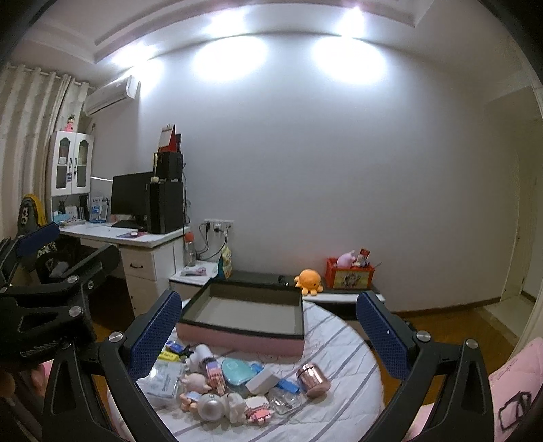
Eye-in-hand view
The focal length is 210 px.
From where the camera stands, is point [428, 203] or the round bench @ [339, 401] closer?
the round bench @ [339, 401]

Tell me the distance from the viewpoint to point [264, 59].
approximately 4.3 feet

depth of point [271, 336]
approximately 1.2 feet

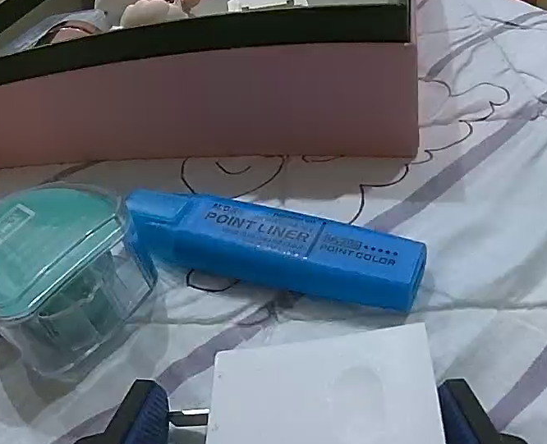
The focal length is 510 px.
From where the camera stands, is point [337, 52] or the white charger @ [332, 423] closer?
the white charger @ [332, 423]

Tell me the distance from the viewpoint to the blue highlighter @ [273, 247].
approximately 0.5 feet

depth of point [291, 336]
approximately 0.4 feet

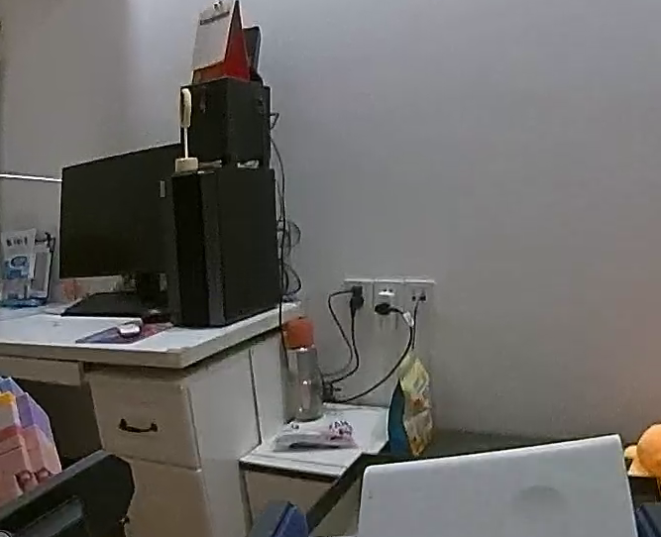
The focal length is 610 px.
From where the camera stands, is point [113, 375] or point [126, 167] closer?
point [113, 375]

Tell me the distance from the viewpoint to point [221, 381].
approximately 4.3 feet

depth of point [582, 357]
approximately 4.5 feet

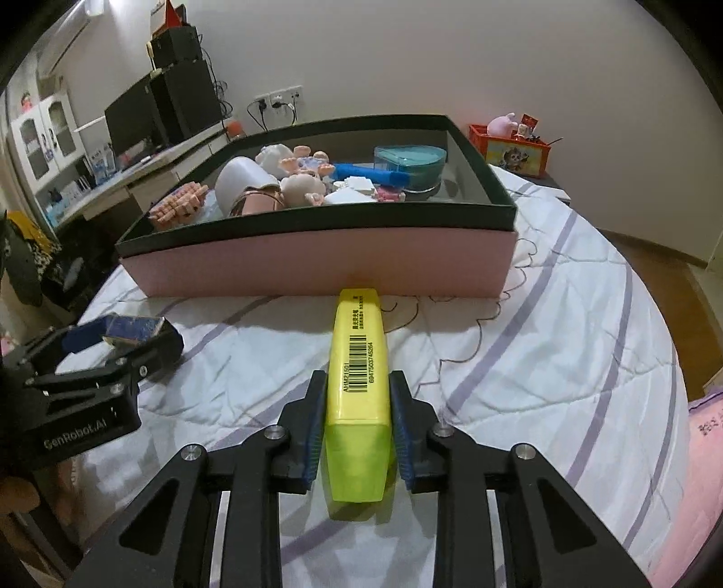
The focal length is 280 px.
From where the camera stands, is point [358, 472] or point [511, 180] closer?
point [358, 472]

Tell me the distance from the viewpoint to the yellow plastic highlighter @ [359, 388].
approximately 0.3 feet

depth of point [134, 388]
approximately 0.3 feet

